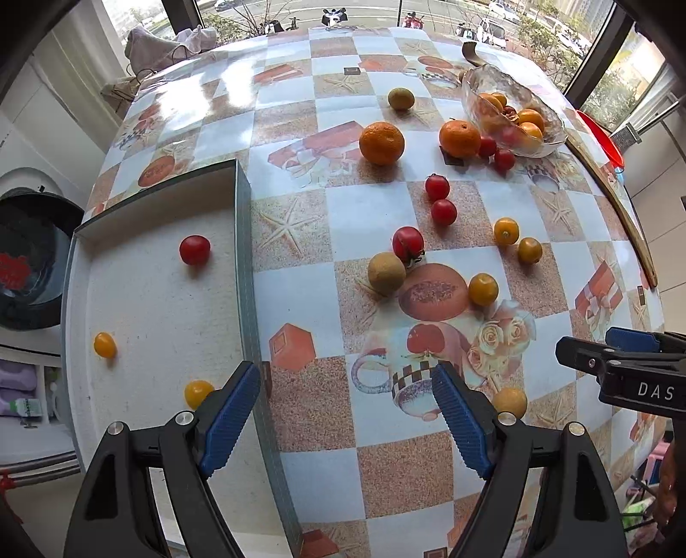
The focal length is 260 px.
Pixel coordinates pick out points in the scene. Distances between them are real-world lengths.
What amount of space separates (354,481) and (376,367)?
3.34 inches

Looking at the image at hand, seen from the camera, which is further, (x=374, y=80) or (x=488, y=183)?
(x=374, y=80)

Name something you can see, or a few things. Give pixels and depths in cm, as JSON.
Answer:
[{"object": "tray", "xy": [247, 258], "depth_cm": 17.0}]

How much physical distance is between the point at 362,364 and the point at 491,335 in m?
0.10

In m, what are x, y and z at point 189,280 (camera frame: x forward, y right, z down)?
(0.180, -0.122, -0.010)

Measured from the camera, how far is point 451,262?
186mm

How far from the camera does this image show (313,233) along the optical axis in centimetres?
19.2

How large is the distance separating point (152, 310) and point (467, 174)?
29.7cm

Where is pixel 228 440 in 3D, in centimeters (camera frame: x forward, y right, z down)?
(7.4, -4.0, 5.0)

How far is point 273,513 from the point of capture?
0.14 metres

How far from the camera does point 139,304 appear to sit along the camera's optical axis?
176mm

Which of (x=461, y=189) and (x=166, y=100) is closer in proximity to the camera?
(x=461, y=189)

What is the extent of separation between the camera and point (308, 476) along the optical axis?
150 mm

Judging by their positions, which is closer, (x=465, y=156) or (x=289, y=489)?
(x=289, y=489)

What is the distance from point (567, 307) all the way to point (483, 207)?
0.12 m

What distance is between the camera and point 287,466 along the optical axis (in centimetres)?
15.2

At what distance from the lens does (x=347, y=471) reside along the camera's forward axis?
0.15 m

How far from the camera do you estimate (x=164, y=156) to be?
0.22 meters
